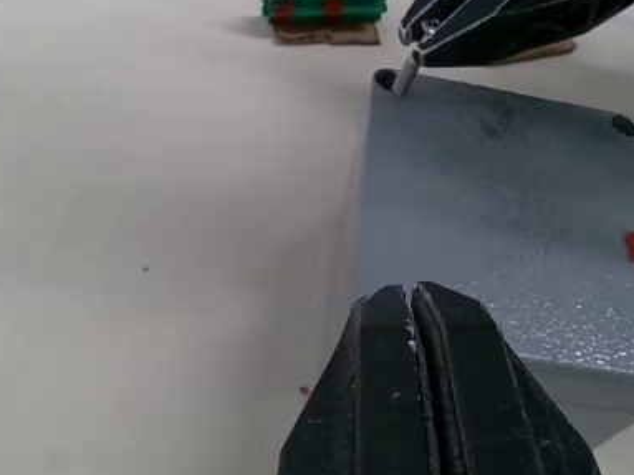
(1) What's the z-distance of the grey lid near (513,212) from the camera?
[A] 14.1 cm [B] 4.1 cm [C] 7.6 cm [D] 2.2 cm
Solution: [A]
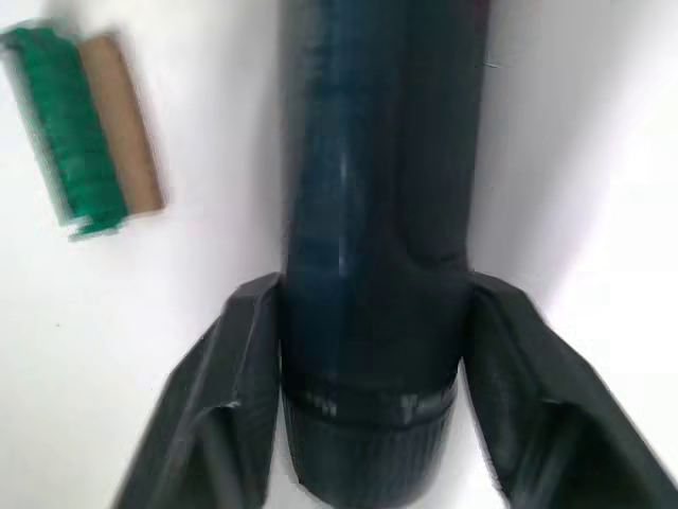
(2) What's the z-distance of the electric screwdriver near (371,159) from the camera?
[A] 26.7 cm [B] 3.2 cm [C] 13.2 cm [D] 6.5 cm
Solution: [D]
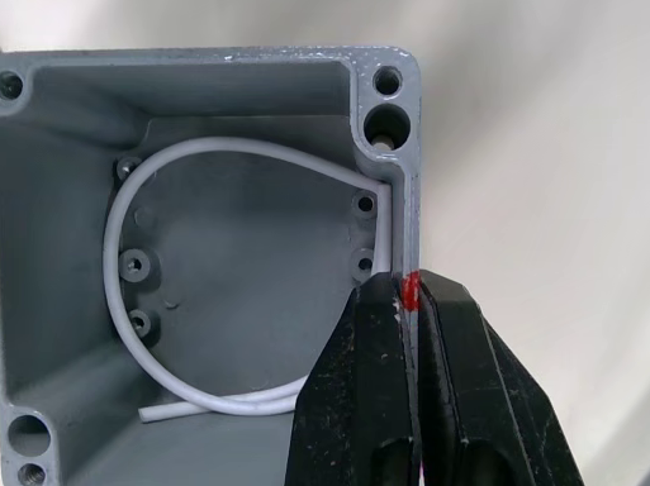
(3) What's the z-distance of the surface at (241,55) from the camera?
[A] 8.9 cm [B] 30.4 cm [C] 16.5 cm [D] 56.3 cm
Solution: [A]
